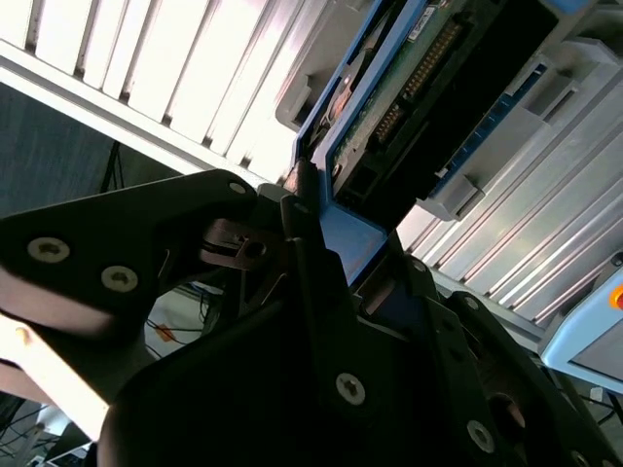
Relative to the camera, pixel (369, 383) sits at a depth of 6.7 centimetres.
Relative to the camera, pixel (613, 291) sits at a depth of 39.5 centimetres.
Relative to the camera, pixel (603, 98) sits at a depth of 33.2 centimetres.
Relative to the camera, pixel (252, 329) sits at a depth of 7.5 centimetres.
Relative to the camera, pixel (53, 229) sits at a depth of 7.1 centimetres.
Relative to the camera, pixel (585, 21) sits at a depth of 29.2 centimetres.
